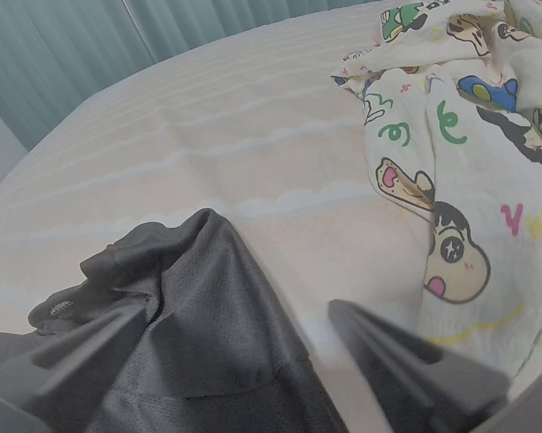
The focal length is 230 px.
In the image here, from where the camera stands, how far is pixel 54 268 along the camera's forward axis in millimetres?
148

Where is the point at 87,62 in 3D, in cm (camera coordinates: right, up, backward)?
(-114.5, 97.9, -97.9)

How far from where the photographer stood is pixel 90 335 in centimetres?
5.8

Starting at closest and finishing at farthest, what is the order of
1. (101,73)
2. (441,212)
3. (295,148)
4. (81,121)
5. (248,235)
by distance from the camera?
(441,212), (248,235), (295,148), (81,121), (101,73)

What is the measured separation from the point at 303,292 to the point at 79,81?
6.131 feet

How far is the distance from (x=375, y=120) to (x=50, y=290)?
0.28 metres

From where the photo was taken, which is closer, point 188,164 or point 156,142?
point 188,164

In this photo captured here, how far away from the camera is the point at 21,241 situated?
18.7cm

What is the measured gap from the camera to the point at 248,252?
4.59 inches

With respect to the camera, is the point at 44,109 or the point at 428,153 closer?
the point at 428,153

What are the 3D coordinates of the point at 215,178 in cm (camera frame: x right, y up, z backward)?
(-4.2, 3.0, -17.4)

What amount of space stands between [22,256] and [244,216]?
0.27 meters

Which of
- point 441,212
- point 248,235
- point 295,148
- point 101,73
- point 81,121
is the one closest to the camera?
point 441,212

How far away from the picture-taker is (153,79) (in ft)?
1.78

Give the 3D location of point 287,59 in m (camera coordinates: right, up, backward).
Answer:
(0.035, 0.251, -0.326)

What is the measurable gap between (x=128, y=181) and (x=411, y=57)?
266 millimetres

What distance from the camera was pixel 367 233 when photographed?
120 mm

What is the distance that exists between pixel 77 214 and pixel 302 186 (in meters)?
0.22

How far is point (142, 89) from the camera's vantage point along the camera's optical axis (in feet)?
1.58

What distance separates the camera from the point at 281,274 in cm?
11.6

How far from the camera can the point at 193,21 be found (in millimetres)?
907

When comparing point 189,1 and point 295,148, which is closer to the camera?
point 295,148

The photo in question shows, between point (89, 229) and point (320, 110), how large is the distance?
0.793 feet
